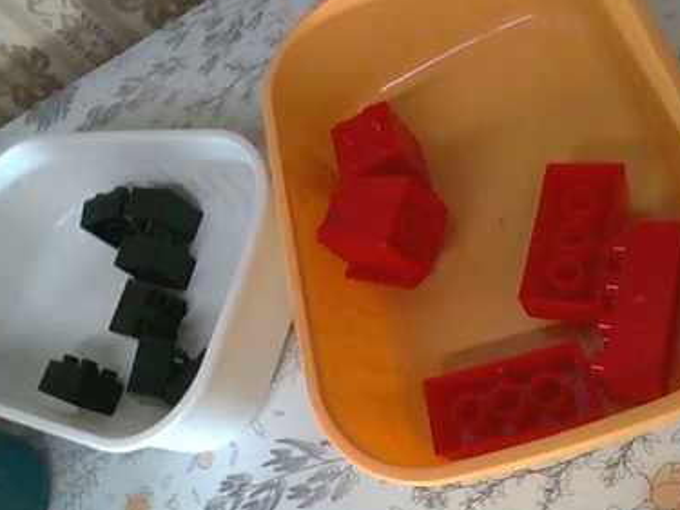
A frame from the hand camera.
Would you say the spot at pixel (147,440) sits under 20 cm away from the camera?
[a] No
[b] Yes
[a] No
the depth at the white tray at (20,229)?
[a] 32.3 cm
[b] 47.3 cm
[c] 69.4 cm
[b] 47.3 cm
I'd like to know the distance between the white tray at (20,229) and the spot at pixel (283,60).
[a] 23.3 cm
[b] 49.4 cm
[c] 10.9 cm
[a] 23.3 cm
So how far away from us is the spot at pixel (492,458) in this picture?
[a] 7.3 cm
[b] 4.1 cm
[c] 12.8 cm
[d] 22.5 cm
[d] 22.5 cm
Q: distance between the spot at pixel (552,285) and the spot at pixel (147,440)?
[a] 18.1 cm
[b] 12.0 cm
[a] 18.1 cm
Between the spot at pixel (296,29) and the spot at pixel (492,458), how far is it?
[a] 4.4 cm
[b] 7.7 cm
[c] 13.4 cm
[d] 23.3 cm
[d] 23.3 cm
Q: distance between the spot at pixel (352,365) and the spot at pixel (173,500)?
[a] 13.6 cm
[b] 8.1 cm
[a] 13.6 cm
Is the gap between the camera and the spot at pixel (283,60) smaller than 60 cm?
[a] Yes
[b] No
[a] Yes
